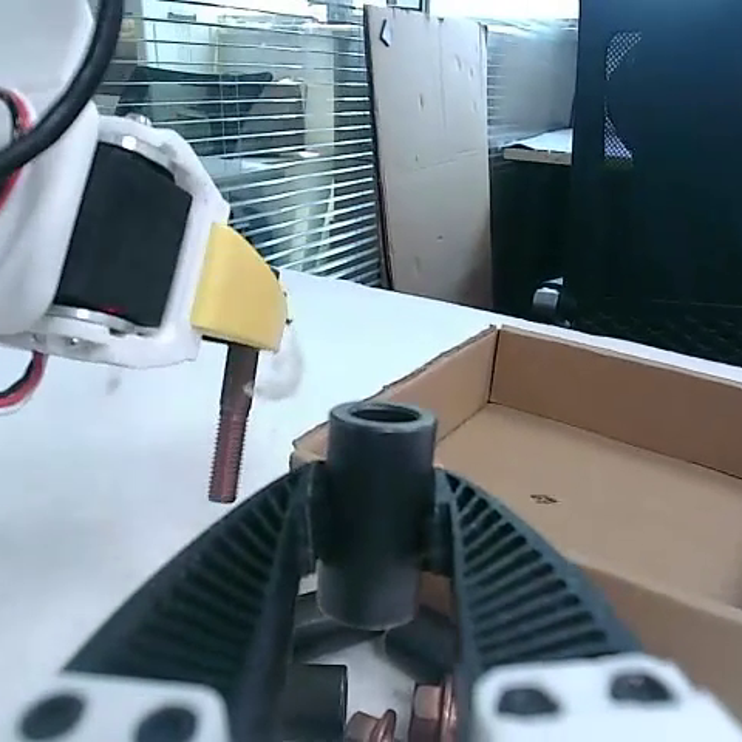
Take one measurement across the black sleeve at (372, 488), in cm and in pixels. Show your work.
Real size ≈ 4.2 cm
Endpoints: (369, 631), (374, 401)
Size in the image = √((374 − 369)² + (631 − 401)²) = 230 px
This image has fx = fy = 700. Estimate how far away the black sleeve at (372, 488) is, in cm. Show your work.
Depth = focal length × real size / size in the image = 700 × 4.2 / 230 = 12.8 cm
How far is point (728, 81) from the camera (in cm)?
58.7
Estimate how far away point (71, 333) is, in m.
0.148
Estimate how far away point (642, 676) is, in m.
0.079
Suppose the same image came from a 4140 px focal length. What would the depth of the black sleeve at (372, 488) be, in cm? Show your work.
Depth = focal length × real size / size in the image = 4140 × 4.2 / 230 = 75.6 cm
